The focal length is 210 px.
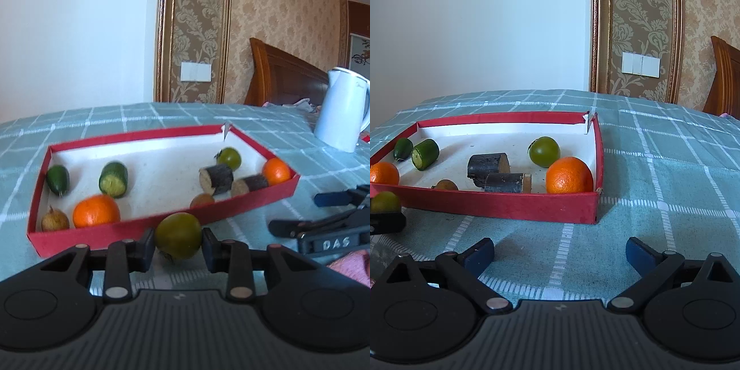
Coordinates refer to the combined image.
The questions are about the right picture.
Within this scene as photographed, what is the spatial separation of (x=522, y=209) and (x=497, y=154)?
68 millimetres

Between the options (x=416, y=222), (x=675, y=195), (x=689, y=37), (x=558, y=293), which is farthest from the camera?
(x=689, y=37)

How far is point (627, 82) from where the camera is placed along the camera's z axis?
2.516 ft

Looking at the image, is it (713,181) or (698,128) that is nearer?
(713,181)

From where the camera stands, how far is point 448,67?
74.9cm

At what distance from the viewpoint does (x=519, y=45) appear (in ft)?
2.41

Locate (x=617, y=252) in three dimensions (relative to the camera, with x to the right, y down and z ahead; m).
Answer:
(0.048, 0.052, 0.152)

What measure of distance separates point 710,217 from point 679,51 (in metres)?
0.88

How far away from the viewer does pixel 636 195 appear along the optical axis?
0.682 feet

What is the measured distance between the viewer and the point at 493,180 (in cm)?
17.2

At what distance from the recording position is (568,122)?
12.31 inches

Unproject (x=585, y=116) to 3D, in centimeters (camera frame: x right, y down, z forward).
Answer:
(4.6, -10.3, 30.6)

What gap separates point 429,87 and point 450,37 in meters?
0.26

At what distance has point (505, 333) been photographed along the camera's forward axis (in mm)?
43

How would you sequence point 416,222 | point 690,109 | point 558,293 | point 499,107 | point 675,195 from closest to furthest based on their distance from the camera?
point 558,293, point 416,222, point 675,195, point 499,107, point 690,109

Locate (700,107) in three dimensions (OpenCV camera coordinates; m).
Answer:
(0.757, -0.412, 0.874)

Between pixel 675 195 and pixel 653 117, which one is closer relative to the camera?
pixel 675 195

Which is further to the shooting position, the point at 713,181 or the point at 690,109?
the point at 690,109

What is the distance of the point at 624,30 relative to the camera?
0.64 metres

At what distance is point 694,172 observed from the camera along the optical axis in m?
0.24

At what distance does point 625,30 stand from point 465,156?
776 mm

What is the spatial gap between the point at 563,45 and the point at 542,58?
0.10m

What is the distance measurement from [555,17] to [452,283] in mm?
937
